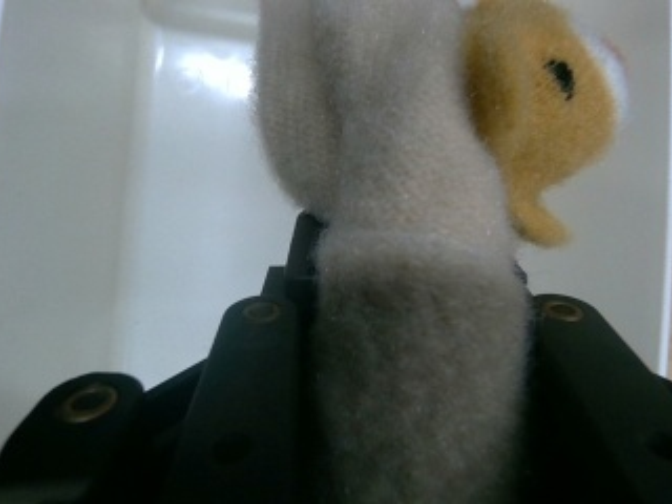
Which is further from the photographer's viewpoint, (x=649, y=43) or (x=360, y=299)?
(x=649, y=43)

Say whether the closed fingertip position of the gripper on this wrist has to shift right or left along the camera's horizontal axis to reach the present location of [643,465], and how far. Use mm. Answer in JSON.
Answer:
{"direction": "right", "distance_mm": 25}

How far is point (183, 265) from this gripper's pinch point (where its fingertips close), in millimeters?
133

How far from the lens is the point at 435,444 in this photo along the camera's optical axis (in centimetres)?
6.4

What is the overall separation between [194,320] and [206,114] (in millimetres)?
97

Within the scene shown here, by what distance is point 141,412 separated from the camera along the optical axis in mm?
65

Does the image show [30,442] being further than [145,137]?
No

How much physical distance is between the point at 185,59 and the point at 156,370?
0.476ft

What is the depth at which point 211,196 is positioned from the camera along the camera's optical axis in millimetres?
217

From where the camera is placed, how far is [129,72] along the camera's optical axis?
20.9 centimetres

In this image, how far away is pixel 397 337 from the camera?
0.068 metres

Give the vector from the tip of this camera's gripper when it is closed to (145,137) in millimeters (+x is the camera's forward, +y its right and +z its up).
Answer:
(105, -96, 48)

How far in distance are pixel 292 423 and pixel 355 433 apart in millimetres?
15

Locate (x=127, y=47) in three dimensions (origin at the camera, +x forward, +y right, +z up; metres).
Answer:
(0.206, -0.093, 0.091)

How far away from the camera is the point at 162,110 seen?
214 mm

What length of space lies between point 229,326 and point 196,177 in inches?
6.07

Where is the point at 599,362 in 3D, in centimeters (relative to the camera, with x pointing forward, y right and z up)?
(6.5, 3.9, -1.6)

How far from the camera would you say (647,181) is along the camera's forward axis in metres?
0.265

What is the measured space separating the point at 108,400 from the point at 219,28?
0.202 m

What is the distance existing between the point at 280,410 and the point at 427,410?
21 mm

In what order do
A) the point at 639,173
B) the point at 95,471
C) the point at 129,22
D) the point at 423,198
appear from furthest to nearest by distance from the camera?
1. the point at 639,173
2. the point at 129,22
3. the point at 423,198
4. the point at 95,471

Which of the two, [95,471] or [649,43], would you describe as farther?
[649,43]

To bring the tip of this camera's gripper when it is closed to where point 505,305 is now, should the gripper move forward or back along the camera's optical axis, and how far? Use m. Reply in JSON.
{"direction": "back", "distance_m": 0.038}

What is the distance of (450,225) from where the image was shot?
7.1cm

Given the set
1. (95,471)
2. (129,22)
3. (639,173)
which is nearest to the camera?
(95,471)

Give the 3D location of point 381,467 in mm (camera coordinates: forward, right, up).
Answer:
(65, 7, -31)

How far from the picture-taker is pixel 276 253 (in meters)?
0.222
